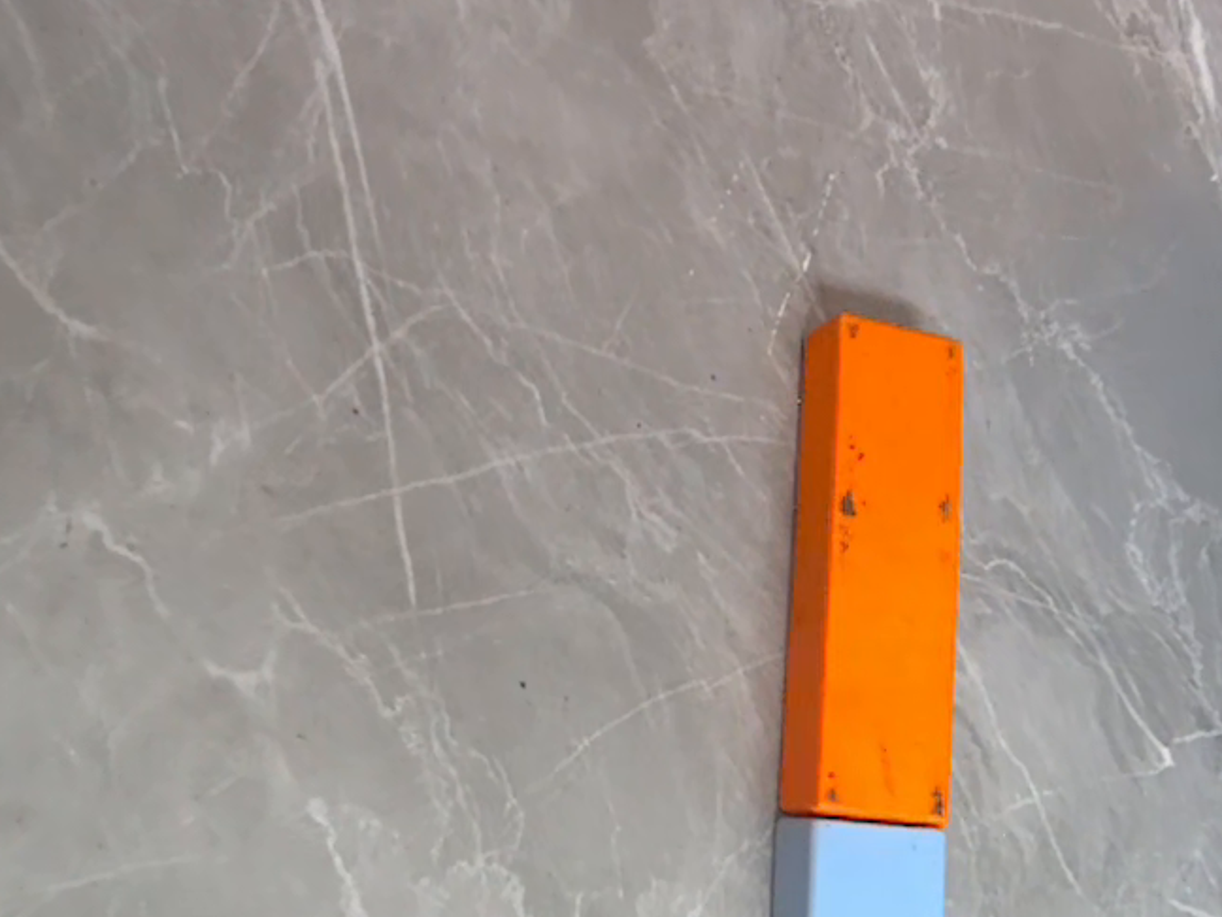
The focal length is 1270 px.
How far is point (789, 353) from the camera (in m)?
0.251
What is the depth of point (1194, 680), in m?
0.279
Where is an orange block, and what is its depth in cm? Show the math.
Location: (875, 468)
Edge pixels: (863, 820), (890, 324)
Apparent size = √((890 − 863)² + (820 − 324)²) = 497 px
Actual size ≈ 8.8 cm
Distance = focal length × actual size ÷ apparent size = 1270 × 8.8 ÷ 497 = 22.5 cm
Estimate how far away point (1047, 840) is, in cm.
26.1
